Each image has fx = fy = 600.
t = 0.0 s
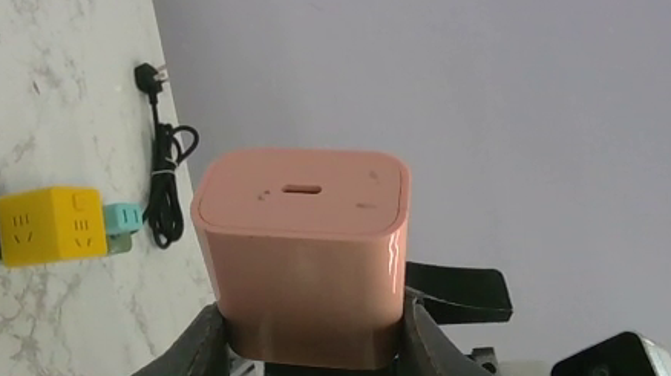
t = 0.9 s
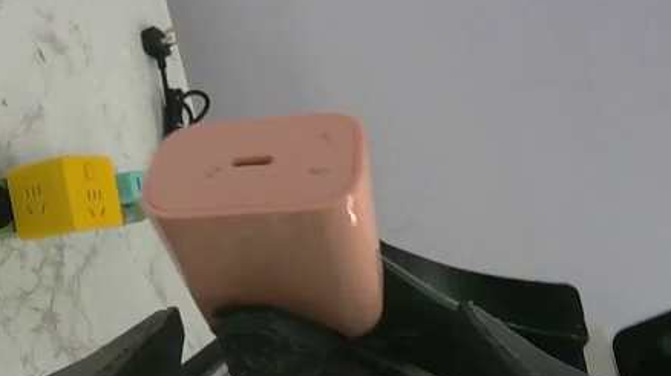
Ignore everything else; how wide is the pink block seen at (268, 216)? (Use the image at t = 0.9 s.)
About 0.040 m.
